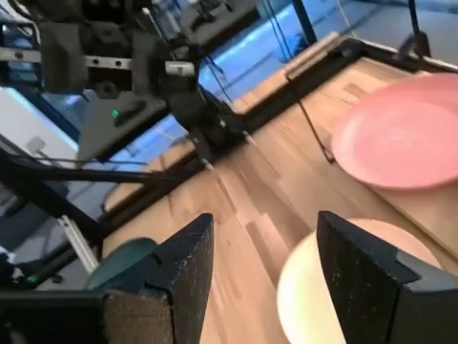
In the photo, the light pink plate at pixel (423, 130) is found to the right of the gripper.
Ignoring sideways offset, the light pink plate is ahead of the fingertips along the gripper's axis by 11.9in.
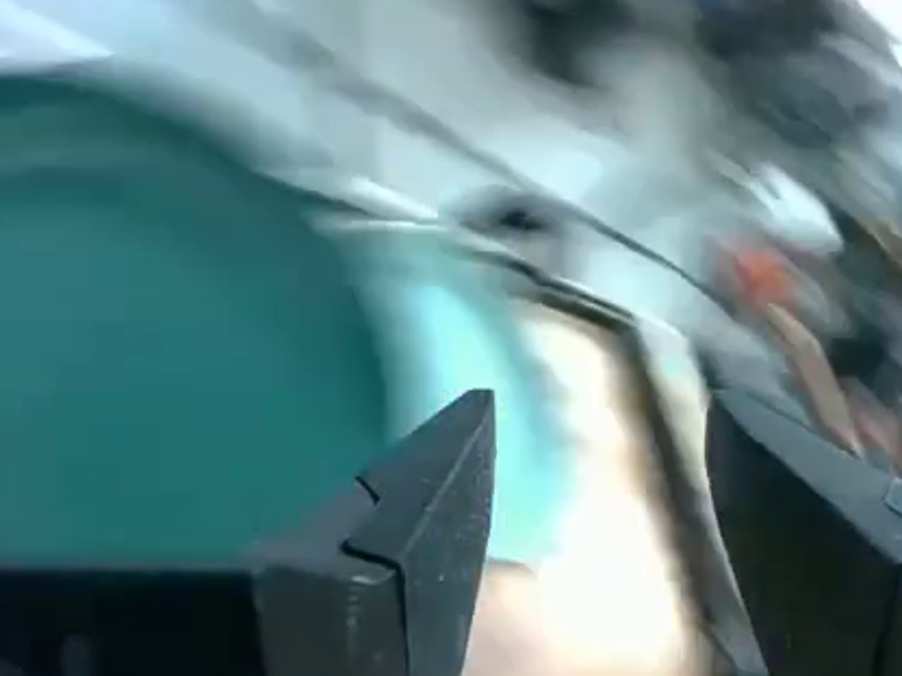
In the photo, the dark green plate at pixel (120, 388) is found to the left of the gripper.
Ignoring sideways offset, the dark green plate is ahead of the fingertips along the gripper's axis by 5.2in.
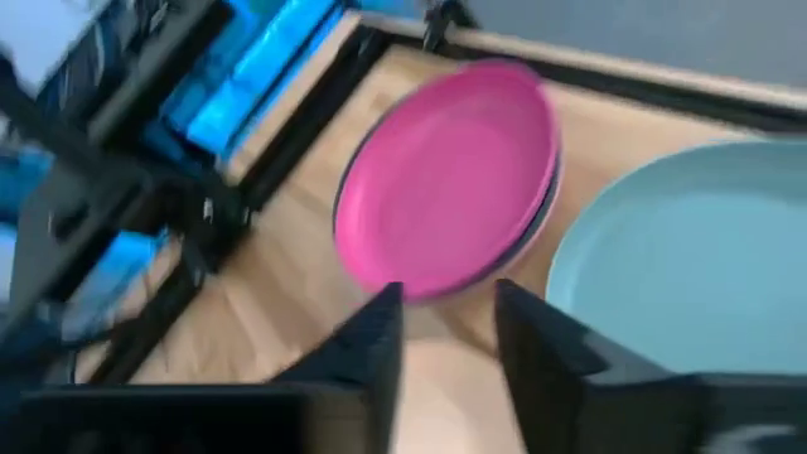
In the photo, the teal plate at pixel (679, 270) is found to the right of the gripper.
Ignoring sideways offset, the light pink plate at pixel (449, 175) is ahead of the fingertips along the gripper's axis by 8.7in.
